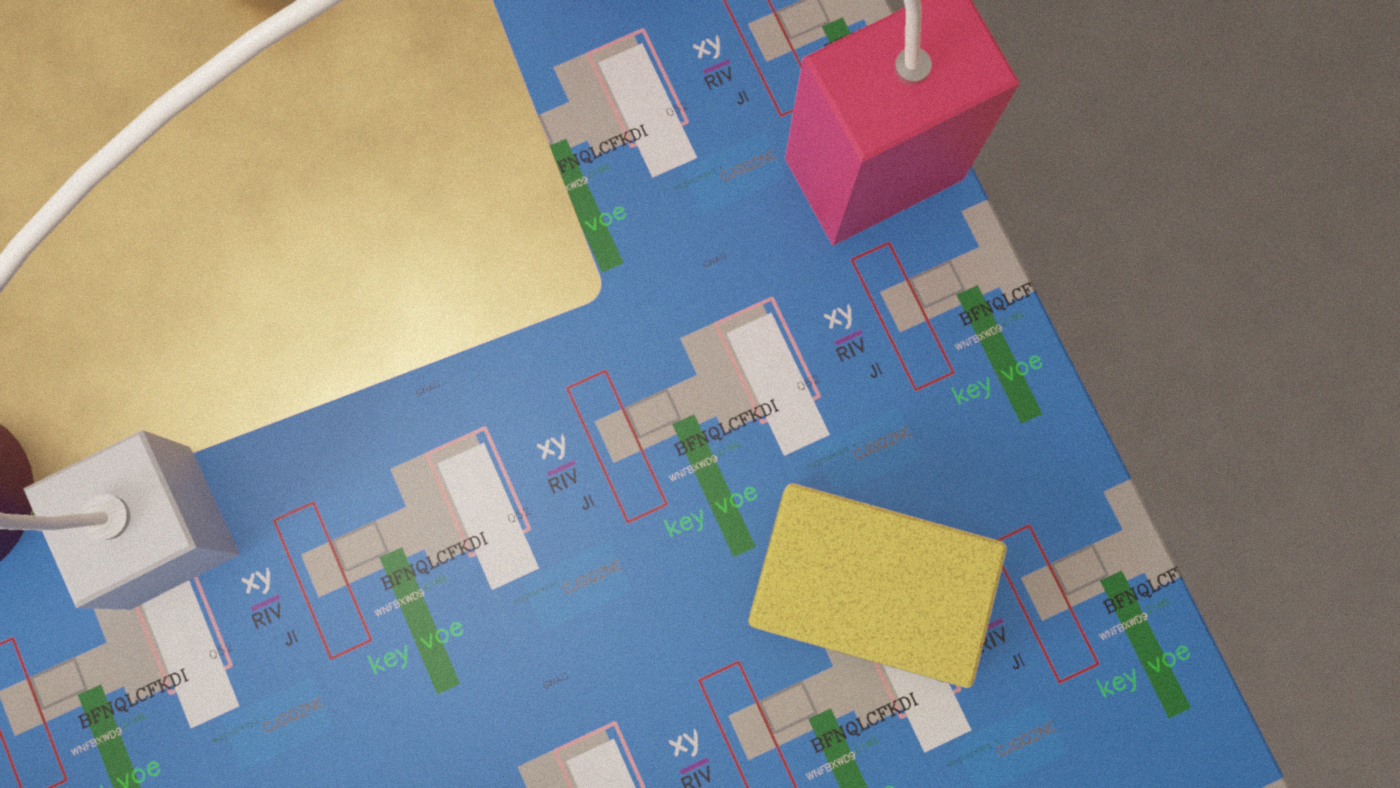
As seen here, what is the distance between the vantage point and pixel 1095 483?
0.74m

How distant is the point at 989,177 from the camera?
1.70 metres

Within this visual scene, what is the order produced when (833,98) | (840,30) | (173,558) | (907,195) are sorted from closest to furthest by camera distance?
(833,98) → (173,558) → (907,195) → (840,30)

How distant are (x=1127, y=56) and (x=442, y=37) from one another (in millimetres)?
1167

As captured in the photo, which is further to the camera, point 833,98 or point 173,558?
point 173,558

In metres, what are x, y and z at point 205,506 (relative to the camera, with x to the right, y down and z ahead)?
(-0.245, 0.056, 0.712)

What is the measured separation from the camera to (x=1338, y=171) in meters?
1.70

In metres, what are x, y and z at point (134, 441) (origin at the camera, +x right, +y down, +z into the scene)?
(-0.264, 0.022, 0.672)

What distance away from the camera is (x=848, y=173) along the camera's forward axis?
65.0 cm

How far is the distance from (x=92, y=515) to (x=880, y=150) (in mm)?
388

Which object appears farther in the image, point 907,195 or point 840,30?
point 840,30

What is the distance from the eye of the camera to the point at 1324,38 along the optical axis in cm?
172.4

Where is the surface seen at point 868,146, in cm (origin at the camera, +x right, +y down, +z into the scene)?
(7.3, -10.7, 61.9)

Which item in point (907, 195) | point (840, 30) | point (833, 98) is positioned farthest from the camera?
point (840, 30)

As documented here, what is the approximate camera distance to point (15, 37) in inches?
30.54

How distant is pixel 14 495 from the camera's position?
71.5cm

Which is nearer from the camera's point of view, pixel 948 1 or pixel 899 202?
pixel 948 1

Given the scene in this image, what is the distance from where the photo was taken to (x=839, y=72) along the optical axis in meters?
0.62

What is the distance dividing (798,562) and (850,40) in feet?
0.81

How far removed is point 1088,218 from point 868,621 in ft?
3.64

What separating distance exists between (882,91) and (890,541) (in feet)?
0.71

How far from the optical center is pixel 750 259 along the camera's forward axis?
0.76m

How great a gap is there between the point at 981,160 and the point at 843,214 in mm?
1053
